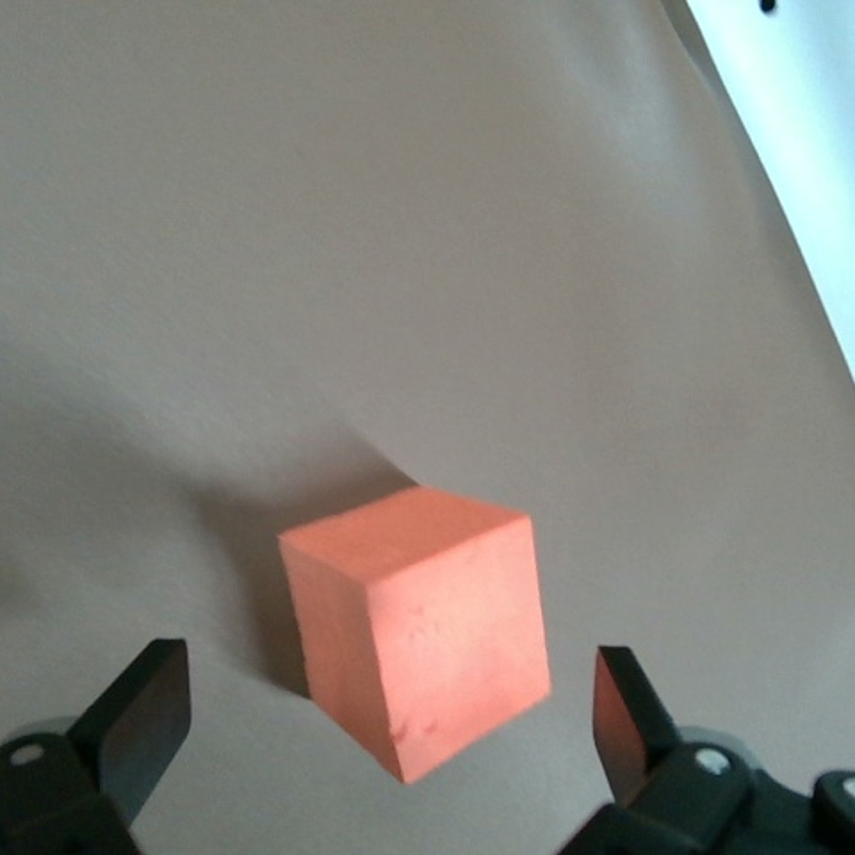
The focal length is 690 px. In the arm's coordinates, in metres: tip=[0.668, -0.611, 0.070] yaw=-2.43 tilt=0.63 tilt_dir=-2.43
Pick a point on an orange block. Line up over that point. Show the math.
Orange block: pixel (414, 586)
Where the gripper would land: (345, 663)
Gap right in the image ≈ 0.015 m
Gap up in the image ≈ 0.020 m
Image right, in the arm's axes = (cos(yaw), sin(yaw)) = (cos(-2.43), sin(-2.43)) = (-0.757, -0.653)
Image up, in the arm's axes = (-sin(yaw), cos(yaw)) = (0.653, -0.757)
Move = gap right * image right + gap up * image up = 0.015 * (-0.757, -0.653) + 0.020 * (0.653, -0.757) = (0.002, -0.025) m
New position = tip + move = (0.668, -0.611) + (0.002, -0.025) = (0.670, -0.636) m
Length of the move = sqrt(0.002^2 + (-0.025)^2) = 0.025 m
Already lined up (within 0.02 m)? 0.025 >= 0.02, so no
